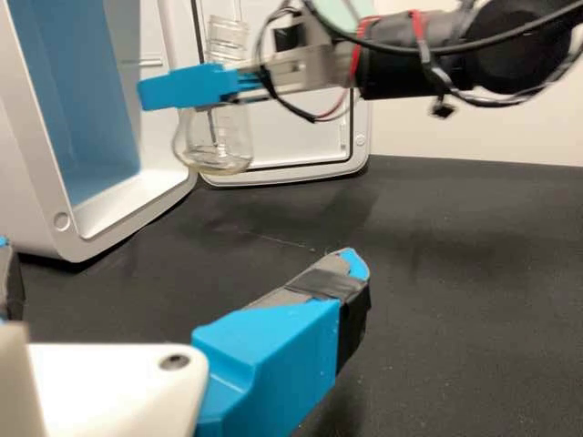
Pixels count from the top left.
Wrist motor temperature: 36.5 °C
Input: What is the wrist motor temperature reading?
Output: 36.5 °C
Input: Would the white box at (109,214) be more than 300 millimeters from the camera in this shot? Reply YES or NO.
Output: YES
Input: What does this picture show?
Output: A robot arm with a blue gripper holds a clear glass flask above a black surface, near an open white container with a blue interior, while blue and black gripper parts show in the foreground.
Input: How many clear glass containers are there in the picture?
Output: One
